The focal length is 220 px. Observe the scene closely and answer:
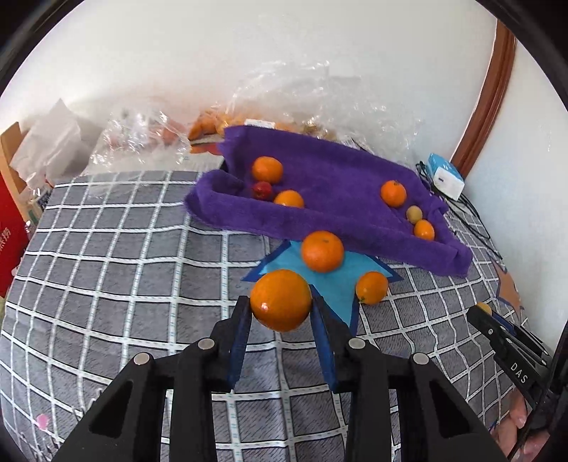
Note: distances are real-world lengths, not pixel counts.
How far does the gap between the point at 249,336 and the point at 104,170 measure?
298 millimetres

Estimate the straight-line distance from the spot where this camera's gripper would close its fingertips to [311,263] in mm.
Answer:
75

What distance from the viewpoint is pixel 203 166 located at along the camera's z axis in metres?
0.29

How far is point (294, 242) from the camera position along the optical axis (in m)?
0.23

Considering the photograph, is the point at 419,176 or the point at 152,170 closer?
the point at 152,170

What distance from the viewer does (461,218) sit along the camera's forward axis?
0.36m

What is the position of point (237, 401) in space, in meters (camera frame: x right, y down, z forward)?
(-0.029, 0.106, 0.121)

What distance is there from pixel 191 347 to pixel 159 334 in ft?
0.31

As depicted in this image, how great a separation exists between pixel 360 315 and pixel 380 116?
15.95 inches

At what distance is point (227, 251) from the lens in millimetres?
204

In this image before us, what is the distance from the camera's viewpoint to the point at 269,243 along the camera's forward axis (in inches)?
8.58

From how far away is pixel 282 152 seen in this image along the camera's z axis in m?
0.33

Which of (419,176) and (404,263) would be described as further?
(419,176)

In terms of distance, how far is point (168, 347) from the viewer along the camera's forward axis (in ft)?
0.45

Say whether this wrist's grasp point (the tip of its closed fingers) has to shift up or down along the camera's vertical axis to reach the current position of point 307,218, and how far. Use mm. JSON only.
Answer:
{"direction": "up", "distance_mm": 62}

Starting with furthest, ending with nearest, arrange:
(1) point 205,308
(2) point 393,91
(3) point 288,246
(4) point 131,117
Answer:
(2) point 393,91
(4) point 131,117
(3) point 288,246
(1) point 205,308

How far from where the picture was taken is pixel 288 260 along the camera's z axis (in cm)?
21.1

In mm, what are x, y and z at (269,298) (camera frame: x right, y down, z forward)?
(-5, 25, 105)

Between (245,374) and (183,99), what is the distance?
50.7 centimetres

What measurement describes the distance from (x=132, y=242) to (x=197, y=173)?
0.13 metres

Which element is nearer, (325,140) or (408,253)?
(408,253)

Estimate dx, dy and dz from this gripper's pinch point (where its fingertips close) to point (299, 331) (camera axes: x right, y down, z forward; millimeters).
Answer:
(15, 33, 35)

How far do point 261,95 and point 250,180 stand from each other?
0.22 m

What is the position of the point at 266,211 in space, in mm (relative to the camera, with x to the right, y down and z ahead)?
(-13, -33, 204)

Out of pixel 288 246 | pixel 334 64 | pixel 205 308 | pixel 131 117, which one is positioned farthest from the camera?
pixel 334 64

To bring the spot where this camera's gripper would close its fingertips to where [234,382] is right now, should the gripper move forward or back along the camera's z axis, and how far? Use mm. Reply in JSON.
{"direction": "back", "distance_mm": 63}

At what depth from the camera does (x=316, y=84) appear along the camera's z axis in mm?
345
